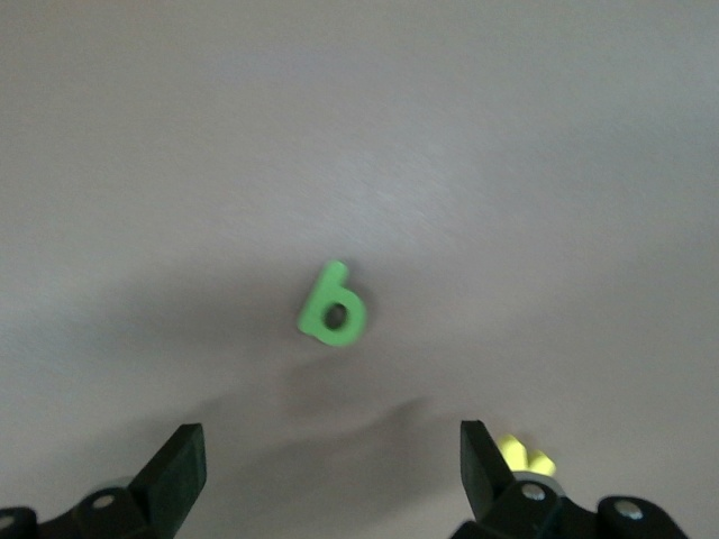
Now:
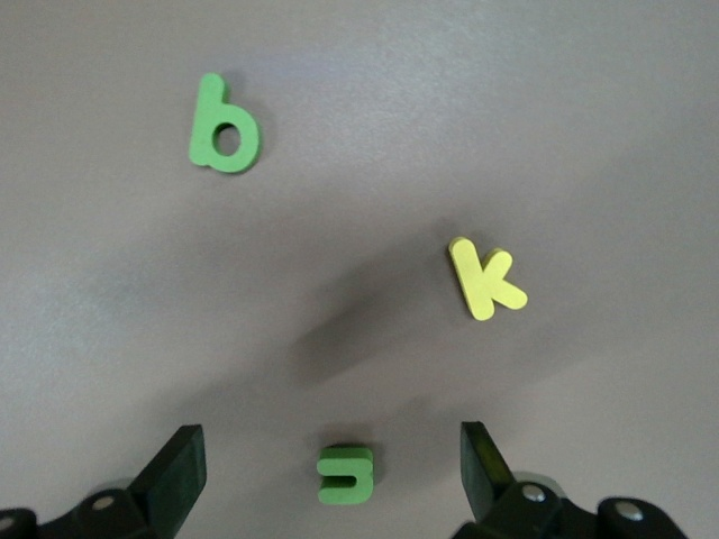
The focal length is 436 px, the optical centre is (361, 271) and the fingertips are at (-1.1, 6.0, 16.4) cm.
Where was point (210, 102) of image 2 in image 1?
[328, 283]
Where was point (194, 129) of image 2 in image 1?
[308, 302]
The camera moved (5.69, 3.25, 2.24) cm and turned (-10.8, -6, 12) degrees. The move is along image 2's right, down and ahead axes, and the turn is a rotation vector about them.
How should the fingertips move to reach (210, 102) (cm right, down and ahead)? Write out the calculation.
Match in image 1: (328, 283)
Lens distortion: small
Corrected for the turn = (328, 283) rotated by (10.8, 6, -12) degrees = (368, 203)
Shift in x = 368 - 210 = 158 px
Pixels from centre = 368 - 361 = 7 px
Depth = (focal length * move right - pixels from centre * move ahead) / shift = (436 * 5.69 - 7 * 2.24) / 158 = (2480.84 - 15.68) / 158 = 2465.16 / 158 = 15.6 cm
Right of the camera = (x - centre x) * depth / focal length = (210 - 361) * 15.6 / 436 = -5.4 cm
Down from the camera = (y - centre y) * depth / focal length = (102 - 271) * 15.6 / 436 = -6.0 cm
From the fingertips = (right, down, depth) - fingertips = (-5.4, -6.0, 15.6) - (-1.1, 6.0, 16.4) = (-4.3, -12.0, -0.8) cm
Would the fingertips close on that exact spot? no
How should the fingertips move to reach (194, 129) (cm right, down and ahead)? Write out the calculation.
Match in image 1: (308, 302)
Lens distortion: small
Corrected for the turn = (308, 302) rotated by (10.8, 6, -12) degrees = (353, 226)
Shift in x = 353 - 194 = 159 px
Pixels from centre = 353 - 361 = -8 px
Depth = (focal length * move right - pixels from centre * move ahead) / shift = (436 * 5.69 - (-8) * 2.24) / 159 = (2480.84 - (-17.92)) / 159 = 2498.76 / 159 = 15.7 cm
Right of the camera = (x - centre x) * depth / focal length = (194 - 361) * 15.7 / 436 = -6.0 cm
Down from the camera = (y - centre y) * depth / focal length = (129 - 271) * 15.7 / 436 = -5.1 cm
From the fingertips = (right, down, depth) - fingertips = (-6.0, -5.1, 15.7) - (-1.1, 6.0, 16.4) = (-4.9, -11.1, -0.7) cm
Would the fingertips close on that exact spot? no
